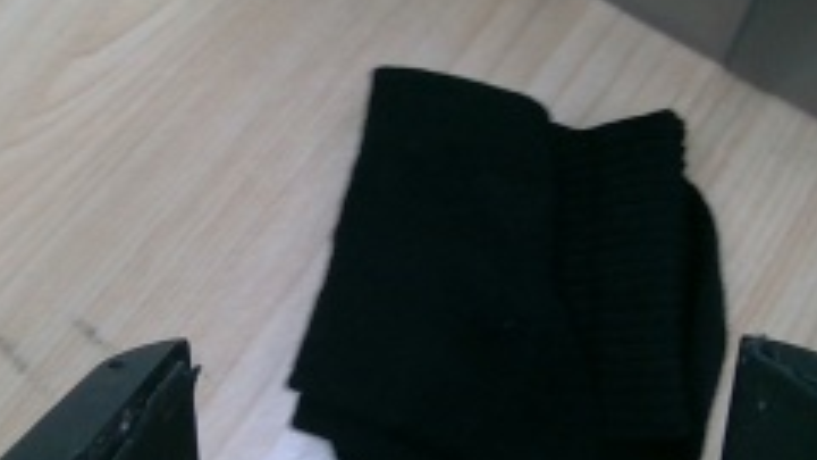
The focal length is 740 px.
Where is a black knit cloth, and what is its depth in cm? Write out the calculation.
Location: (508, 362)
Edges: (328, 282), (724, 349)
Apparent size = sqrt((724 - 328)**2 + (349 - 282)**2) = 402 px
Physical size ~ 9.5 cm
Distance from the camera = focal length * physical size / apparent size = 740 * 9.5 / 402 = 17.5 cm
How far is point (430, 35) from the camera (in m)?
0.210
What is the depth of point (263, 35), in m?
0.220
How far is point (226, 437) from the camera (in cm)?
20.0
